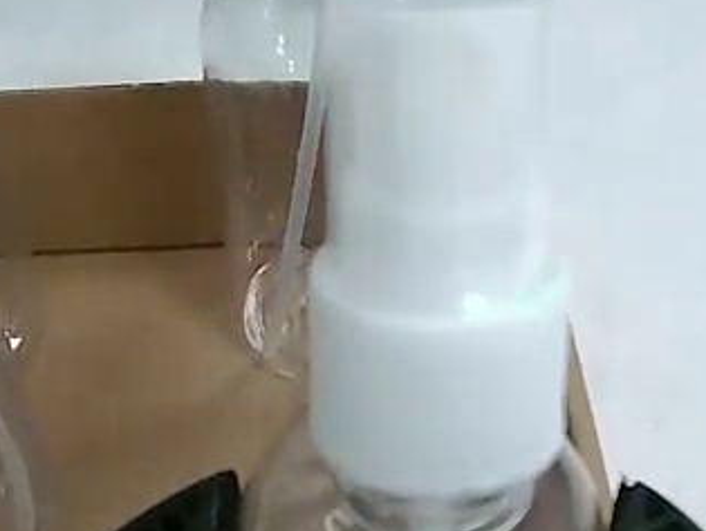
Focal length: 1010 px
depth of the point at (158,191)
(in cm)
roughly 23.2 centimeters
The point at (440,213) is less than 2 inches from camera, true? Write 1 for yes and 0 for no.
0
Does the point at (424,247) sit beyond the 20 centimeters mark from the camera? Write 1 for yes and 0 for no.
0
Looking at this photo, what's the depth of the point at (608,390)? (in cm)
roughly 22.5 centimeters
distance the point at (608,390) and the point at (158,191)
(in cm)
roughly 11.1 centimeters
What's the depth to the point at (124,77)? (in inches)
roughly 11.4 inches
